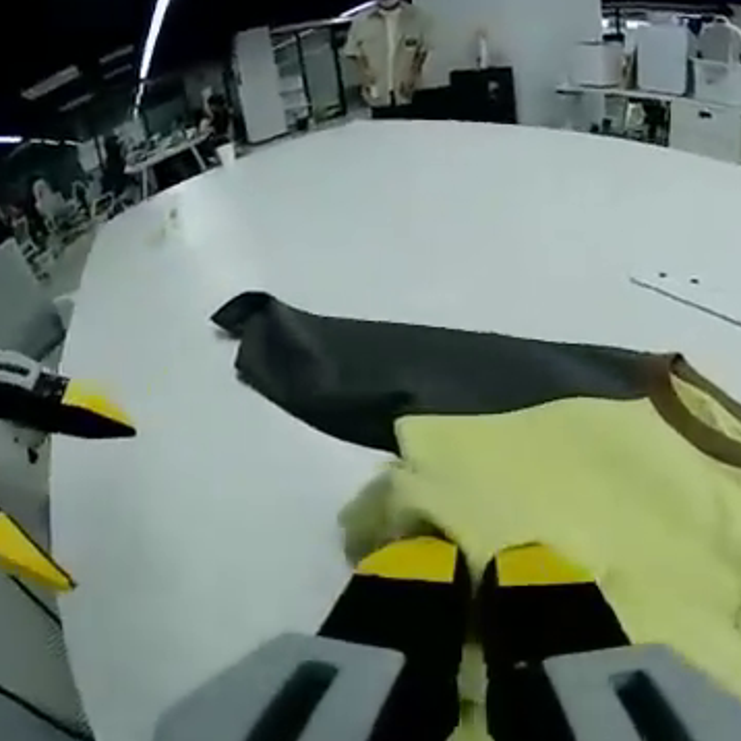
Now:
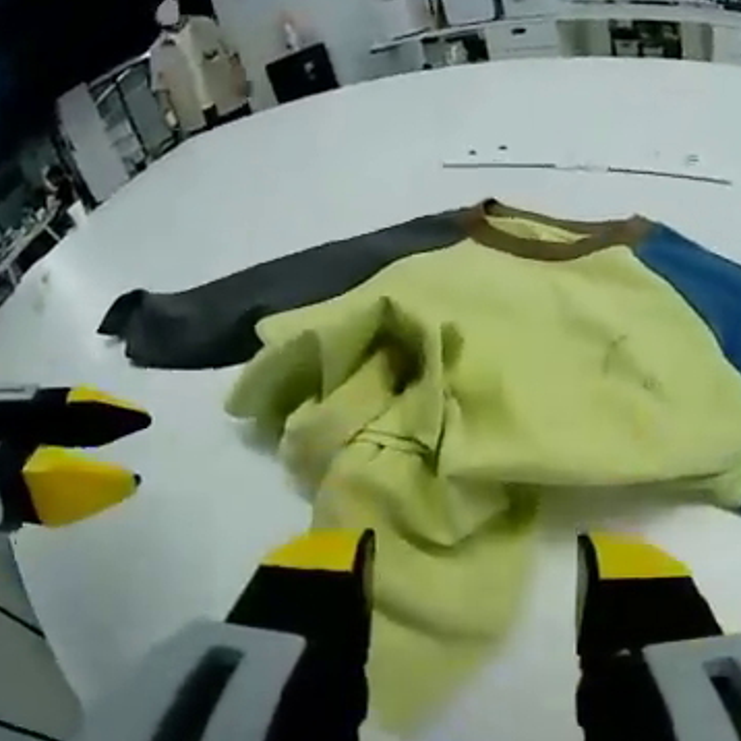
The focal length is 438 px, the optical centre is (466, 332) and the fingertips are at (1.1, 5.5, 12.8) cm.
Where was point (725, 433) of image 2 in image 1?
out of view
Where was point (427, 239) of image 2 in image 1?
[603, 380]
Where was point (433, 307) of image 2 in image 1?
[592, 477]
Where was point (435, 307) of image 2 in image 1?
[594, 478]
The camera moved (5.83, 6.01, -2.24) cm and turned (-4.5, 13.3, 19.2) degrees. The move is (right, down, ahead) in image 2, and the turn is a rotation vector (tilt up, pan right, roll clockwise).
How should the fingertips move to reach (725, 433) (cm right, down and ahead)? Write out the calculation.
In image 1: out of view, so can't triangulate
Estimated depth ≈ 16.1 cm
Right of the camera ≈ 11.1 cm
Down from the camera ≈ 4.4 cm
From the fingertips = (right, down, depth) − fingertips = (11.1, 4.4, 16.1) − (1.1, 5.5, 12.8) = (10.0, -1.1, 3.3) cm
Between the fingers? no
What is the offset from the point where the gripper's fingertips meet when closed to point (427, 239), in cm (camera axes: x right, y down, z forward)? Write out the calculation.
In image 1: (603, 380)
Lens distortion: small
With the camera's turn undone = (603, 380) rotated by (4.5, -13.3, -19.2) degrees = (501, 316)
Parallax in y = 316 − 239 = 77 px
Pixels from centre = 316 − 332 = -16 px
Depth = (focal length × move down − pixels from centre × move ahead) ÷ parallax = (438 × 6.01 − (-16) × (-2.24)) ÷ 77 = (2632.38 − 35.84) ÷ 77 = 2596.54 ÷ 77 = 33.7 cm
Right of the camera ≈ -3.0 cm
Down from the camera ≈ -7.3 cm
From the fingertips = (right, down, depth) − fingertips = (-3.0, -7.3, 33.7) − (1.1, 5.5, 12.8) = (-4.1, -12.8, 20.9) cm
Between the fingers? no
